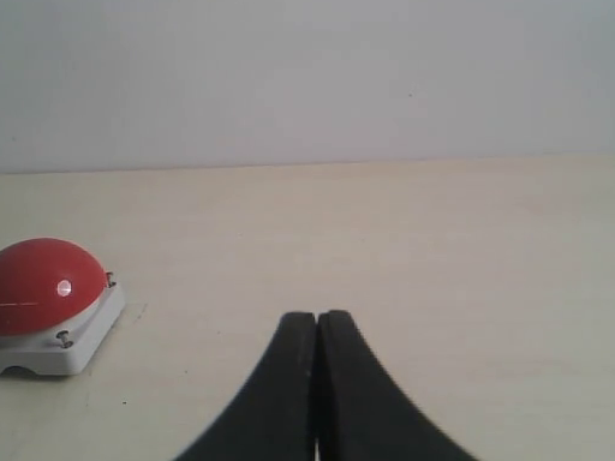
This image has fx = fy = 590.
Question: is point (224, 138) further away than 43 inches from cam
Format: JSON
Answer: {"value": false}

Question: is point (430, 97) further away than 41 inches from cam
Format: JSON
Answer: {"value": false}

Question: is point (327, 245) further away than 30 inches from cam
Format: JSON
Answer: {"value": false}

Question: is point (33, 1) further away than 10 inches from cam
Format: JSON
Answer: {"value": true}

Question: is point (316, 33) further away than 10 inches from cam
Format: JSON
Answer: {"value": true}

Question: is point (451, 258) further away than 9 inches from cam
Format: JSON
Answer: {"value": true}

